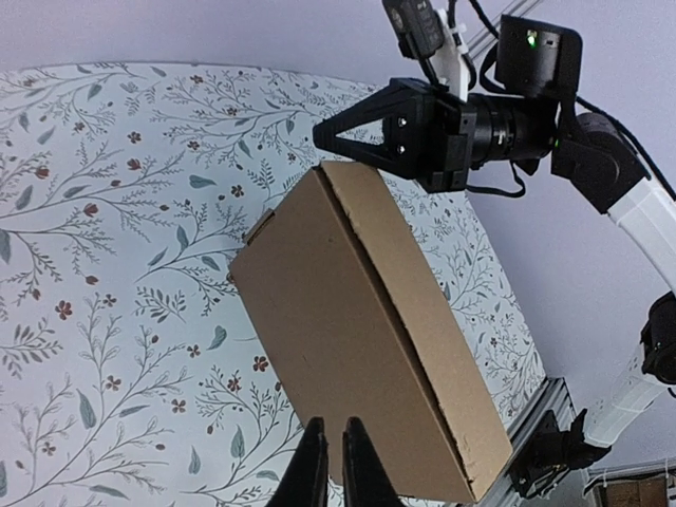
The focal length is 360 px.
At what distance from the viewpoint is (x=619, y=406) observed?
347 mm

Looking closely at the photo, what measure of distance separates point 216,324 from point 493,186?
0.648 metres

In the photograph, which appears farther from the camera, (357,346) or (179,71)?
(179,71)

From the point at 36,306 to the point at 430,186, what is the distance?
0.346 metres

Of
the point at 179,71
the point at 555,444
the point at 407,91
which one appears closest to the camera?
the point at 407,91

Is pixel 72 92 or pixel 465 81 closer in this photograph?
pixel 465 81

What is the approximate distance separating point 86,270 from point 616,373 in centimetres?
90.3

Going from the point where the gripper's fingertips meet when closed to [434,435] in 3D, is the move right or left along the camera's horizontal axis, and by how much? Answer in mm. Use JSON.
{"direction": "right", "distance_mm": 64}

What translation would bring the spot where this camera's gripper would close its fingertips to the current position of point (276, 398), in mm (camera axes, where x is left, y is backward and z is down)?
(59, -242, 98)

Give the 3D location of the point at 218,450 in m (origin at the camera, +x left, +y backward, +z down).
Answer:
(0.107, -0.282, 0.185)

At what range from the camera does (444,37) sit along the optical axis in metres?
0.211

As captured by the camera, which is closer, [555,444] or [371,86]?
[555,444]

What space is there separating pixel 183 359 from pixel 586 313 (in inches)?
28.66

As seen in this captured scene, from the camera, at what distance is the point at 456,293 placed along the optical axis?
56.3 centimetres

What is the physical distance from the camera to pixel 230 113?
1.501ft

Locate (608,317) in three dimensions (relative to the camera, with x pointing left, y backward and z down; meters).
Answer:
(-0.553, -0.574, 0.140)

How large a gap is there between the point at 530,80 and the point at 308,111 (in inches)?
15.18

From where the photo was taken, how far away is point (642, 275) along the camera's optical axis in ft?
1.683

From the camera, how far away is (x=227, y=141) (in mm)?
435

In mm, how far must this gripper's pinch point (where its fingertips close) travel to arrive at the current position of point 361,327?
145

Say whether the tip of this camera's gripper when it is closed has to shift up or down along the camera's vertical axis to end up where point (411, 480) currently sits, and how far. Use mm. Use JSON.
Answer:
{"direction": "down", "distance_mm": 120}

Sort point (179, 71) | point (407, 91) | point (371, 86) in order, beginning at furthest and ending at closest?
point (371, 86)
point (179, 71)
point (407, 91)

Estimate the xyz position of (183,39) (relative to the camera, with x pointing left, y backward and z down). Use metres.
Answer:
(0.210, -0.413, -0.289)

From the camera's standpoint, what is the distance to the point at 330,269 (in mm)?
248

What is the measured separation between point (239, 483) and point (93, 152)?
1.218 ft

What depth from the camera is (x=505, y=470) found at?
460 mm

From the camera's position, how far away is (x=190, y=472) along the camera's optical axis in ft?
0.851
